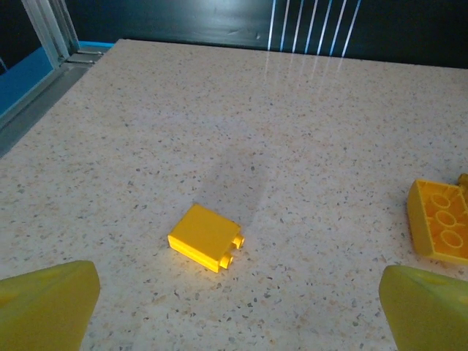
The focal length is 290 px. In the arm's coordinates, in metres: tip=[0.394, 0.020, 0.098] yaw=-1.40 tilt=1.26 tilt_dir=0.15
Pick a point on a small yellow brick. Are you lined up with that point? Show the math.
Small yellow brick: at (206, 235)
Spot straight below the gripper: below the picture
Gap right in the picture ≈ -0.017 m
Gap up in the picture ≈ 0.062 m
Picture right, in the arm's axes = (cos(yaw), sin(yaw)) = (cos(-1.40), sin(-1.40)) = (0.170, -0.985)
Picture up, in the arm's axes = (-sin(yaw), cos(yaw)) = (0.985, 0.170)
Move = gap right · picture right + gap up · picture up = -0.017 · (0.170, -0.985) + 0.062 · (0.985, 0.170) = (0.058, 0.027) m
Goal = tip + move = (0.394, 0.020) + (0.058, 0.027) = (0.452, 0.047) m
Distance to move = √(0.058² + 0.027²) = 0.064 m
Lined up (within 0.02 m)? 0.064 ≥ 0.02, so no
